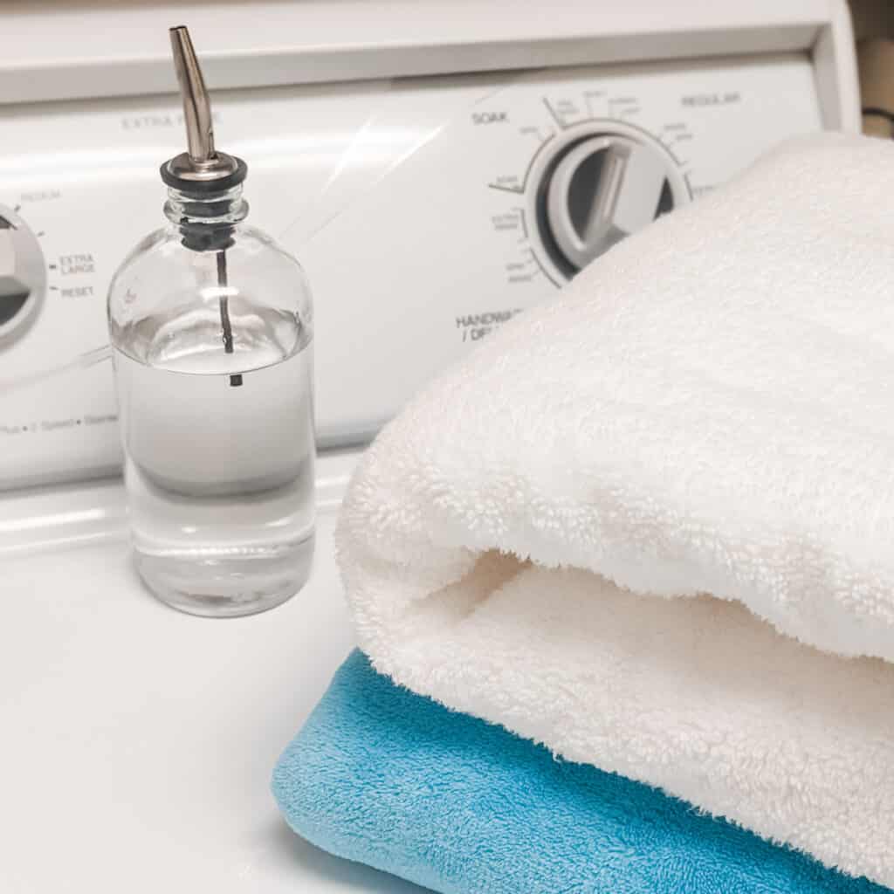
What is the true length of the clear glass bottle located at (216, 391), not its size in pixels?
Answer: 22.4 cm
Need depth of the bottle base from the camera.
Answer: 81.8 cm
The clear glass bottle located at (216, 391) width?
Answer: 7.2 cm
